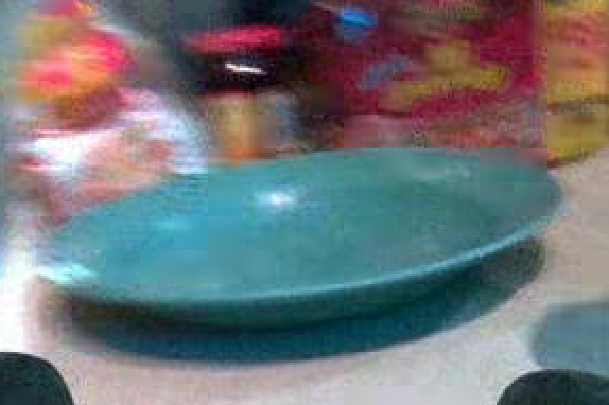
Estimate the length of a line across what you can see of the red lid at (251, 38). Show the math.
Real size ≈ 6.1 cm
Edge pixels: (187, 44), (287, 36)
Size in the image = √((287 − 187)² + (44 − 36)²) = 100 px
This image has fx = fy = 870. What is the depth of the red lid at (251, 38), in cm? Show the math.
Distance = focal length × real size ÷ size in the image = 870 × 6.1 ÷ 100 = 53.1 cm
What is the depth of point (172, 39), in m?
0.56
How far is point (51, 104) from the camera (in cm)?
45.4
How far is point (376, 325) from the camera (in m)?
0.32
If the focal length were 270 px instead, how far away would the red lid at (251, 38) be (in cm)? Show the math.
Distance = focal length × real size ÷ size in the image = 270 × 6.1 ÷ 100 = 16.5 cm
